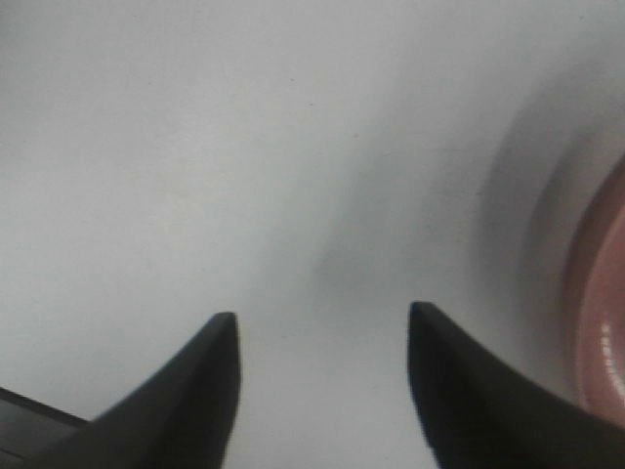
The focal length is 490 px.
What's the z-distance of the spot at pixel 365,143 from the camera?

About 19.2 centimeters.

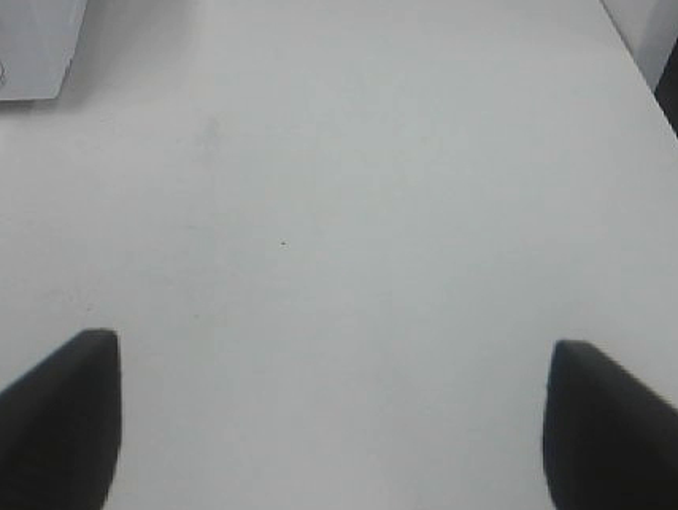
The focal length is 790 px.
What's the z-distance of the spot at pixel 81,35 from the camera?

About 55.1 centimeters.

